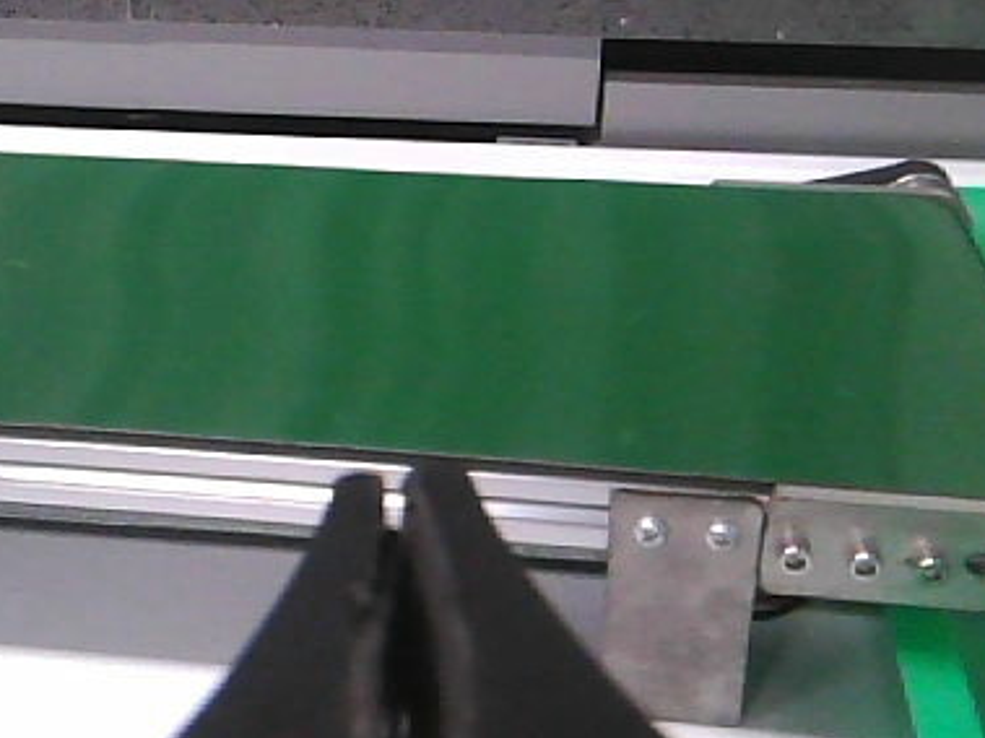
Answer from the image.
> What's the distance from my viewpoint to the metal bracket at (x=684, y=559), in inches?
11.7
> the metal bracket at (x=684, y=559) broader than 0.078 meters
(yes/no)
no
